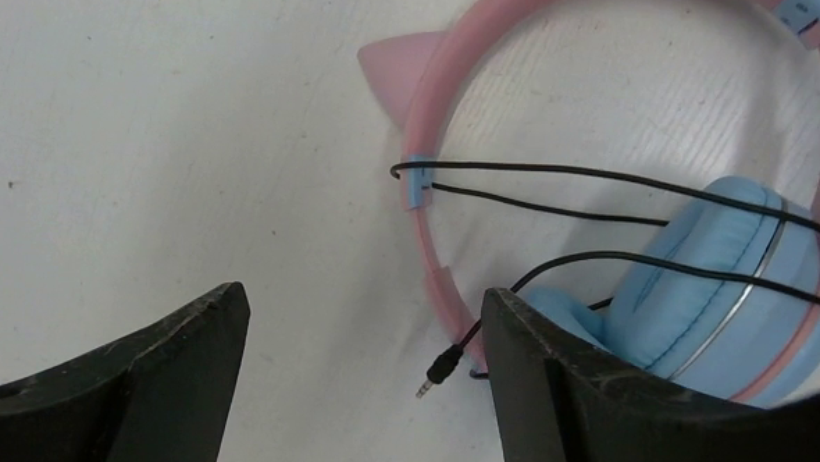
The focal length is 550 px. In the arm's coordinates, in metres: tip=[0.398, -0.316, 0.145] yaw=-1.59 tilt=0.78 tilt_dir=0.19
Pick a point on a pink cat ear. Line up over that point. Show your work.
Pink cat ear: at (394, 64)
Where the gripper would land: (414, 248)
Gap right in the image ≈ -0.014 m
Gap up in the image ≈ 0.083 m
Image right, in the arm's axes = (cos(yaw), sin(yaw)) = (cos(-1.59), sin(-1.59)) = (-0.019, -1.000)
Image up, in the arm's axes = (-sin(yaw), cos(yaw)) = (1.000, -0.019)
Move = gap right * image right + gap up * image up = -0.014 * (-0.019, -1.000) + 0.083 * (1.000, -0.019) = (0.083, 0.012) m
Target = tip + move = (0.398, -0.316) + (0.083, 0.012) = (0.481, -0.304) m
Length of the move = sqrt(0.083^2 + 0.012^2) = 0.084 m
Lined up before the move (within 0.02 m)? 0.084 >= 0.02, so no
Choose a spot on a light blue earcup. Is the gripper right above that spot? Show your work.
Light blue earcup: at (708, 336)
Where the gripper would land: (414, 248)
Gap right in the image ≈ 0.104 m
Gap up in the image ≈ -0.019 m
Image right, in the arm's axes = (cos(yaw), sin(yaw)) = (cos(-1.59), sin(-1.59)) = (-0.019, -1.000)
Image up, in the arm's axes = (-sin(yaw), cos(yaw)) = (1.000, -0.019)
Move = gap right * image right + gap up * image up = 0.104 * (-0.019, -1.000) + (-0.019) * (1.000, -0.019) = (-0.021, -0.104) m
Target = tip + move = (0.398, -0.316) + (-0.021, -0.104) = (0.377, -0.420) m
Length of the move = sqrt((-0.021)^2 + (-0.104)^2) = 0.106 m
Lined up (within 0.02 m)? 0.106 >= 0.02, so no
